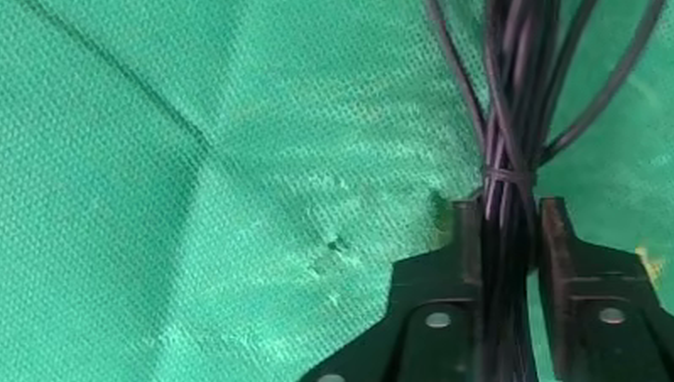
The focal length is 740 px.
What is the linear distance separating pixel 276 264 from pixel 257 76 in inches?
1.77

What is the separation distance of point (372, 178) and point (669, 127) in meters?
0.078

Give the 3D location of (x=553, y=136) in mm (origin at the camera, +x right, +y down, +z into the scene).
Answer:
(54, -14, 178)

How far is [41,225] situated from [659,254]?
153 mm

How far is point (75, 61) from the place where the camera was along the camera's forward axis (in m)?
0.169

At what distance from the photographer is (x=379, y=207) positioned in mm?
182

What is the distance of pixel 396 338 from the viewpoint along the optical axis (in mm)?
110

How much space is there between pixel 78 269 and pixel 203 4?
2.62 inches

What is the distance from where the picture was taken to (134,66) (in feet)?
0.557

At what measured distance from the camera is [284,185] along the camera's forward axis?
179mm

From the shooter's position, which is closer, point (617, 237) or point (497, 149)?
point (497, 149)

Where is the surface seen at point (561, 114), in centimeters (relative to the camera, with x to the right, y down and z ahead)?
(5.6, -1.9, 17.6)

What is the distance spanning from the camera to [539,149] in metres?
0.150

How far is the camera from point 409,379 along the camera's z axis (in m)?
0.098

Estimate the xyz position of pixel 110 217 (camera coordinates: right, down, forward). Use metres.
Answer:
(-0.050, 0.006, 0.177)

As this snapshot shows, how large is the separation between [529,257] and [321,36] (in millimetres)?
68

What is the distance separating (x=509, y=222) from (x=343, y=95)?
5.1 centimetres

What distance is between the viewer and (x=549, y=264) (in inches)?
5.18

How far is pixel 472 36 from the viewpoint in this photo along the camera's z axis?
17.2 cm
